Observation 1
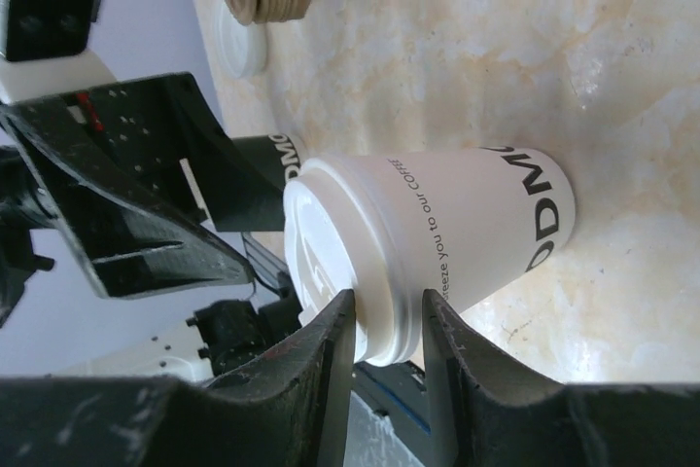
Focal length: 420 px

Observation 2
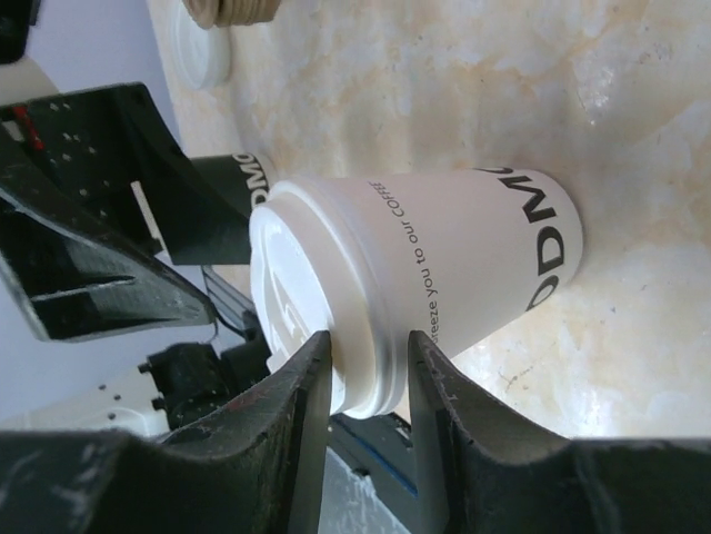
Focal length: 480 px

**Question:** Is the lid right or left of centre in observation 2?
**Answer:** left

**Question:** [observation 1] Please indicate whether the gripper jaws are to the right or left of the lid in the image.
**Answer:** right

